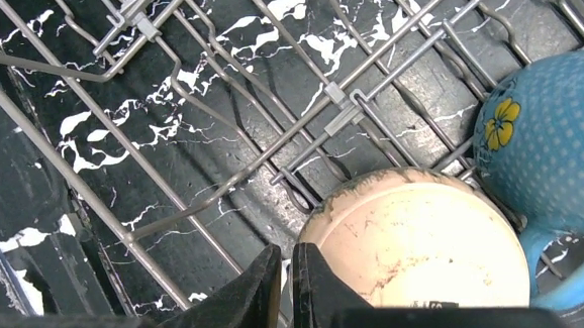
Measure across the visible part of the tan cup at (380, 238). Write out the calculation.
Actual size ≈ 8.4 cm
Opposite edges: (299, 238), (516, 238)
Size in the image = 516 - 299 = 217 px
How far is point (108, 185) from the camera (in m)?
0.261
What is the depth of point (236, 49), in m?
0.234
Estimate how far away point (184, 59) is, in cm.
23.9
